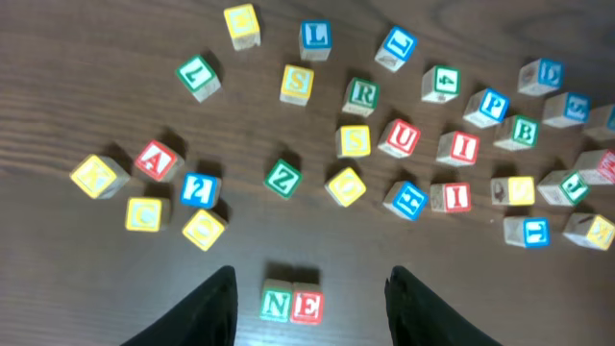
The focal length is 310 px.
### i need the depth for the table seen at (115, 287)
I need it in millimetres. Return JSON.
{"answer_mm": 314}

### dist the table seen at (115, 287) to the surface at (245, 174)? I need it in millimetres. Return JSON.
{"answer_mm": 174}

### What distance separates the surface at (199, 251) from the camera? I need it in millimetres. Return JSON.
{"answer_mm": 326}

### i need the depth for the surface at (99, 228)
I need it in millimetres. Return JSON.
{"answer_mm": 315}

